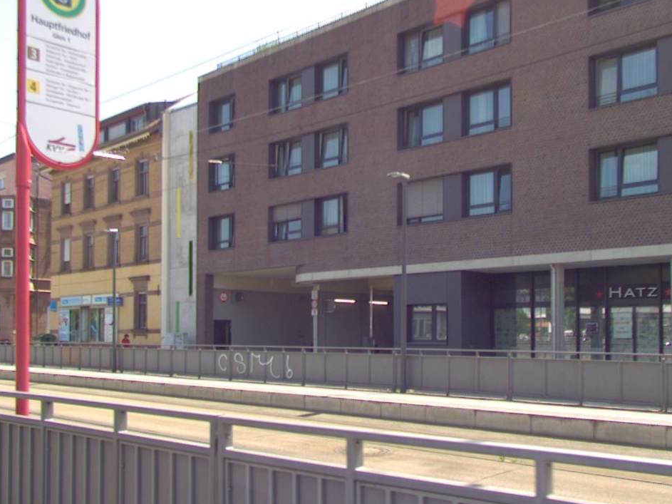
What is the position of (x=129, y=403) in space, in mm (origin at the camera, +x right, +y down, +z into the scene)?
(-4852, 3438, 16352)

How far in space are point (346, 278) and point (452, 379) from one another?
15.2m

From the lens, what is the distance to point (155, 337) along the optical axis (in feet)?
128

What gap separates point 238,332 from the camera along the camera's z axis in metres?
37.7

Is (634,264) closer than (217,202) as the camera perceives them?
Yes

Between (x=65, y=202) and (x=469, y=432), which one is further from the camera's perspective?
(x=65, y=202)

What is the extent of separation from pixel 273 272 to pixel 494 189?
40.7 feet

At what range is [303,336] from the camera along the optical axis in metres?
41.4

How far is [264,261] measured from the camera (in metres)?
33.0

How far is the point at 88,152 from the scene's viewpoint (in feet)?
15.5

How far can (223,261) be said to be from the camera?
35170 mm

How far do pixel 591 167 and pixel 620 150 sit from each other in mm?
958

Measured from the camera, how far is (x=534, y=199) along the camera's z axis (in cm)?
2415

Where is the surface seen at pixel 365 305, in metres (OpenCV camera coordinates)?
(1.53, 2.71, 36.58)

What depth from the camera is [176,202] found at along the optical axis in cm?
3886

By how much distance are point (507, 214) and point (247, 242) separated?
13.6 metres

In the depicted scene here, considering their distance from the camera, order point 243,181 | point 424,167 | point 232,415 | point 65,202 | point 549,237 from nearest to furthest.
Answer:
point 232,415
point 549,237
point 424,167
point 243,181
point 65,202

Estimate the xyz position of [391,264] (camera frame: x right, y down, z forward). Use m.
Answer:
(2.17, 0.49, 28.00)

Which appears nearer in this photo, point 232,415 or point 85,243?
point 232,415

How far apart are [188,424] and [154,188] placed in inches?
1159

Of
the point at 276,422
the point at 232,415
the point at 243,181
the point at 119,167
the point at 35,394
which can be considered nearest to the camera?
the point at 276,422

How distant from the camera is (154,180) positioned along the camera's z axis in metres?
40.1

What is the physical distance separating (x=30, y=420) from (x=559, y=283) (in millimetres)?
17076
